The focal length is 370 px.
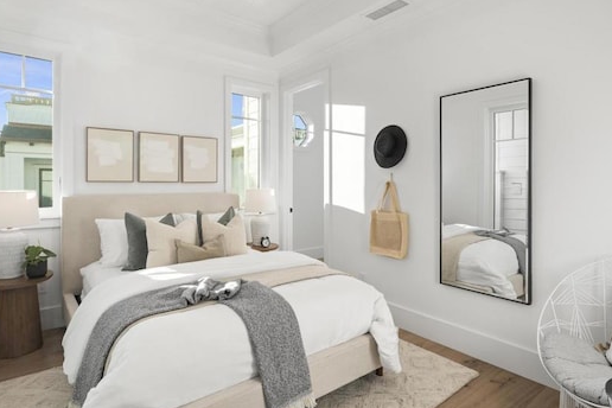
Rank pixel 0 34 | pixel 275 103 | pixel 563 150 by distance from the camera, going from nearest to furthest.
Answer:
pixel 563 150
pixel 0 34
pixel 275 103

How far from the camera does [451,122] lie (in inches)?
116

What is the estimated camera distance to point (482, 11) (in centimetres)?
271

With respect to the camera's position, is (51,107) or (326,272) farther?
(51,107)

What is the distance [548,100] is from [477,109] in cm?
45

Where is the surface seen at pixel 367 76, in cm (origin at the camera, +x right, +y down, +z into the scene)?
(58, -123, 357)

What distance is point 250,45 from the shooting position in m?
3.88

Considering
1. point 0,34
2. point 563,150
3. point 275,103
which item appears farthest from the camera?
point 275,103

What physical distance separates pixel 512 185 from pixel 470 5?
1.37 m

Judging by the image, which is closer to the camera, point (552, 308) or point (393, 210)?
point (552, 308)

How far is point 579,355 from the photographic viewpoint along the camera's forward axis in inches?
77.1

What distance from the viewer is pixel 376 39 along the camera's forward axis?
11.3ft

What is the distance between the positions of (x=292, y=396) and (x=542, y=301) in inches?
68.9

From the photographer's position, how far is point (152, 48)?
3594 millimetres

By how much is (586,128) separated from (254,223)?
120 inches

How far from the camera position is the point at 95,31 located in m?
3.21

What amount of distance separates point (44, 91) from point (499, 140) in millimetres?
3721

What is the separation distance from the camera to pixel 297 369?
1886mm

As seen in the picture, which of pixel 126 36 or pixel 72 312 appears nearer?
pixel 72 312

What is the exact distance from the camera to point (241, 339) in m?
1.75

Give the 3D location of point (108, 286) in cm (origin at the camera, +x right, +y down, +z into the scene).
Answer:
(-118, 49, 219)

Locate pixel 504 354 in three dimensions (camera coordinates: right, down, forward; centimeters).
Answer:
(138, 104, 269)

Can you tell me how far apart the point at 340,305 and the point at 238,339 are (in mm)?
681
